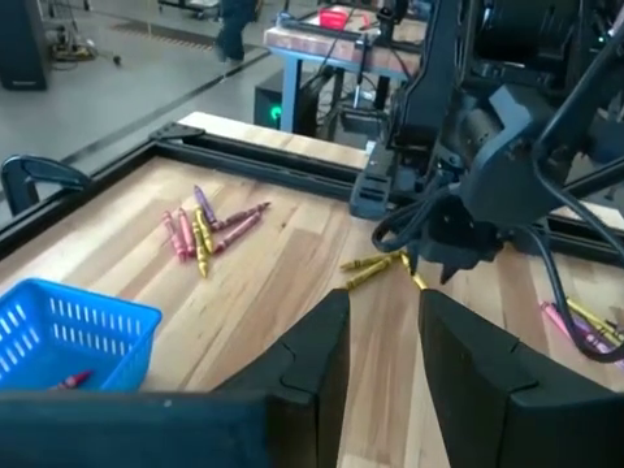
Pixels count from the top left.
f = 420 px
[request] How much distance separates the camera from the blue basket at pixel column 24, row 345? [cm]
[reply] 33.8 cm
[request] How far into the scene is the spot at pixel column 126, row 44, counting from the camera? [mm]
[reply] 4157 mm
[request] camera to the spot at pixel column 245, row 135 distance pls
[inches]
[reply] 28.5 in
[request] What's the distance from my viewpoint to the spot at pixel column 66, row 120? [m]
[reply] 2.722 m
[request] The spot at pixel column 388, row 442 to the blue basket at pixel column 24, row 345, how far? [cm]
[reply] 28.5 cm
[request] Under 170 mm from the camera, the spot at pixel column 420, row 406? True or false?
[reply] false
